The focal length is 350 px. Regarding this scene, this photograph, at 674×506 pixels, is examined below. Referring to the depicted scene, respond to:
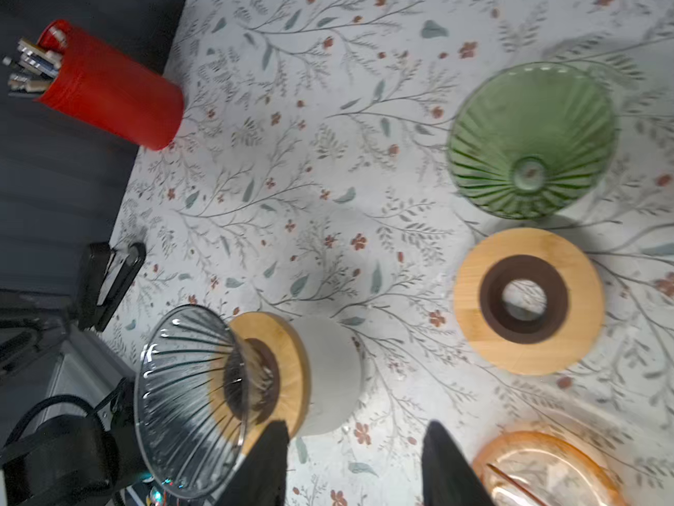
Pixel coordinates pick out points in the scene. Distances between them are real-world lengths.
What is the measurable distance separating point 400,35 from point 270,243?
259 millimetres

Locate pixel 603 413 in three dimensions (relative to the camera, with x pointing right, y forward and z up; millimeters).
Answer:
(185, 237, -104)

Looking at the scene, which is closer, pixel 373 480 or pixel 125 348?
pixel 373 480

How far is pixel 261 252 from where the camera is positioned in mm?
425

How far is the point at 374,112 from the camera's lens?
0.37 meters

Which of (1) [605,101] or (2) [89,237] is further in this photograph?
(2) [89,237]

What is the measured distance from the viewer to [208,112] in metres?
0.52

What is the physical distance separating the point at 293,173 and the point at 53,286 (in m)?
0.48

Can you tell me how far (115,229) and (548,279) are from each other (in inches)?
24.90

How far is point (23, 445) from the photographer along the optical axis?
0.36m

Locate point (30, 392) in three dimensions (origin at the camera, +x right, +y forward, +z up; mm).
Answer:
(-520, 635, -221)

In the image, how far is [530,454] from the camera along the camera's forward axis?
10.02 inches

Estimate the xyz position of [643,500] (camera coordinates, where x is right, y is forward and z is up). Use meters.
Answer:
(0.199, 0.221, -0.149)

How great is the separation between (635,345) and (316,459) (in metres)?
0.29

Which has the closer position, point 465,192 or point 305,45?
point 465,192

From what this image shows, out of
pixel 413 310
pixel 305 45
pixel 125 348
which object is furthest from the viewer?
pixel 125 348

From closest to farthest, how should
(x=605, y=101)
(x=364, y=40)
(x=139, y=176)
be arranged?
(x=605, y=101) < (x=364, y=40) < (x=139, y=176)

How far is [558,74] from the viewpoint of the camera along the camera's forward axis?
20.8 cm

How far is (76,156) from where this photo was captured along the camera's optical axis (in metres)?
0.57

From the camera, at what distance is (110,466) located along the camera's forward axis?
399 millimetres

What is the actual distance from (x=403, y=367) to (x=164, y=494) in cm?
33.8

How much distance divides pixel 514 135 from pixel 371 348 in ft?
0.69

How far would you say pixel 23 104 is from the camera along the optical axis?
506 mm
